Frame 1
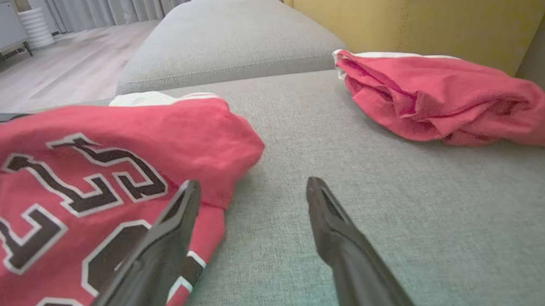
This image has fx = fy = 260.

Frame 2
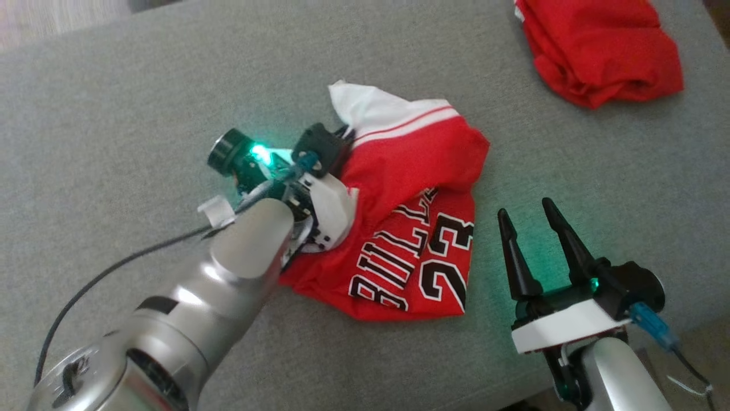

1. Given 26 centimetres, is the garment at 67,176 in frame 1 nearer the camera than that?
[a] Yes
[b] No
a
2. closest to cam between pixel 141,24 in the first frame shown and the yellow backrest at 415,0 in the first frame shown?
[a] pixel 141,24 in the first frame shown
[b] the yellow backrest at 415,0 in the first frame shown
b
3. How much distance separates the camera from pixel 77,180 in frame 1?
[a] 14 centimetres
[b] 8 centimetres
a
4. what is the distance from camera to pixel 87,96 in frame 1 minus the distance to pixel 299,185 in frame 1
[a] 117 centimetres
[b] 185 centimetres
a
